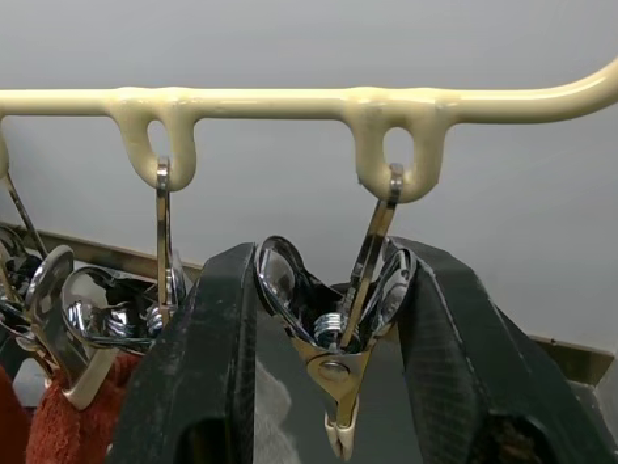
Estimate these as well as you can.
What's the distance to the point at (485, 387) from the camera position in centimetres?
It's 6.5 centimetres away.
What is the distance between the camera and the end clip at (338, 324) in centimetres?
Depth: 10.1 centimetres.
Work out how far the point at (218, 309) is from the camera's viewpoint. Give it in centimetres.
The depth is 7.4 centimetres.
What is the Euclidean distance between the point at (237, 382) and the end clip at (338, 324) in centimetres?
Just about 3.9 centimetres.
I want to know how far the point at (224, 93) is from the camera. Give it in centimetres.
Roughly 9.5 centimetres.
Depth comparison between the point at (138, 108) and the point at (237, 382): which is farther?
Farther: the point at (138, 108)
